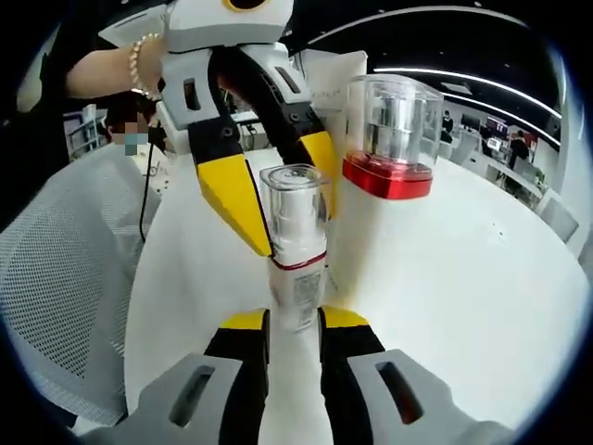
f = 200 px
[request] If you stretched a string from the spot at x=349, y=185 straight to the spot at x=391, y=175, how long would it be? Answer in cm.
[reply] It comes to 2.2 cm.
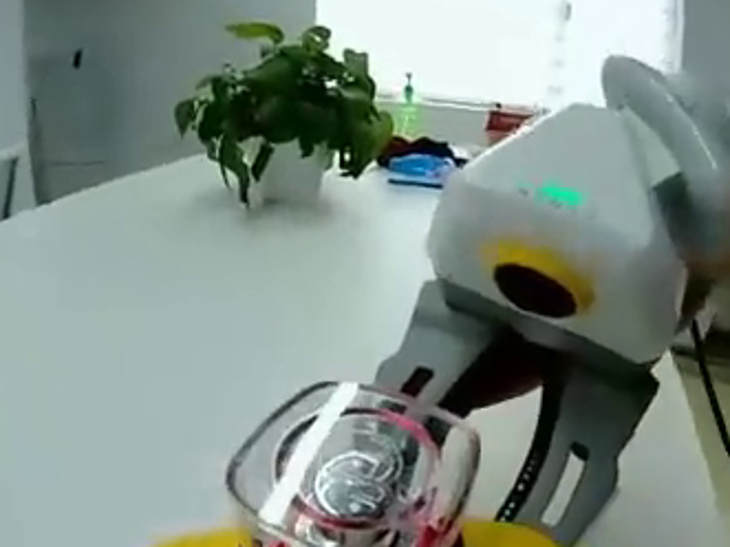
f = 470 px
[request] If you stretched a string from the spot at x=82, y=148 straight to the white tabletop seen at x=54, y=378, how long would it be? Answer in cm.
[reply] It comes to 318.6 cm.
